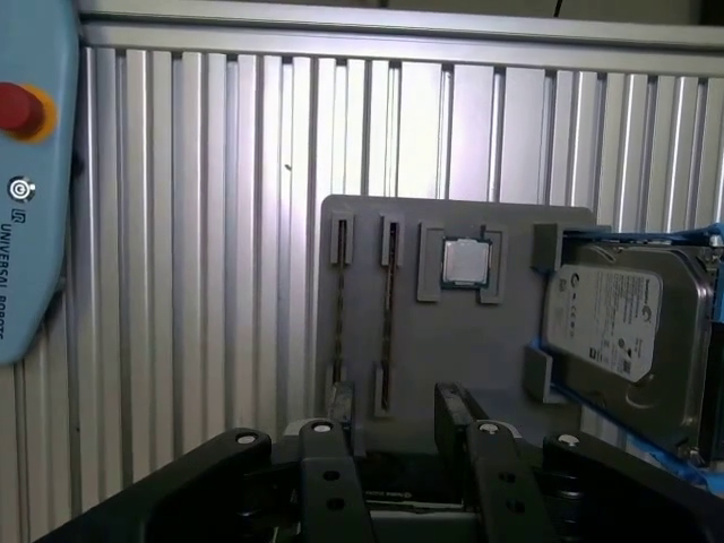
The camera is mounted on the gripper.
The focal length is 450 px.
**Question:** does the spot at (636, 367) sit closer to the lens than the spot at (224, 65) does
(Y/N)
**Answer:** Y.

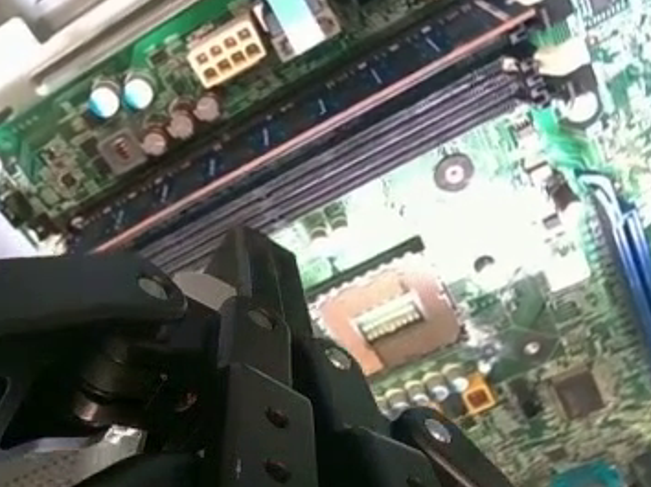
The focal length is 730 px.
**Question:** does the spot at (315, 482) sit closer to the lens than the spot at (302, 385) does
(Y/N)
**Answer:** Y.

